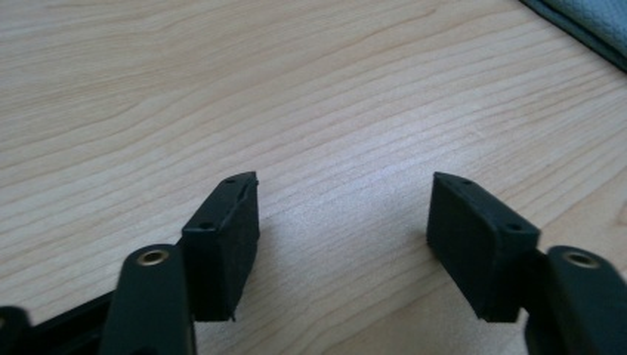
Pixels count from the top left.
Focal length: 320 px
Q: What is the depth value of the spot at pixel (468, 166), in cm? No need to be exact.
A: 12 cm
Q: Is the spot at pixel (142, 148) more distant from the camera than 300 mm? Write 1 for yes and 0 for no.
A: 0
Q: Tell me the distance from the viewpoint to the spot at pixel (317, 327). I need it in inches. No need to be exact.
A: 4 in
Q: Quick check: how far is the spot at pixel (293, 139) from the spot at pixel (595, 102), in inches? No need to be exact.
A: 5 in
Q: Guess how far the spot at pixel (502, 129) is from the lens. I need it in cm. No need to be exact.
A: 13 cm
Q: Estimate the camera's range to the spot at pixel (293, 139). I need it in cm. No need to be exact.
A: 13 cm
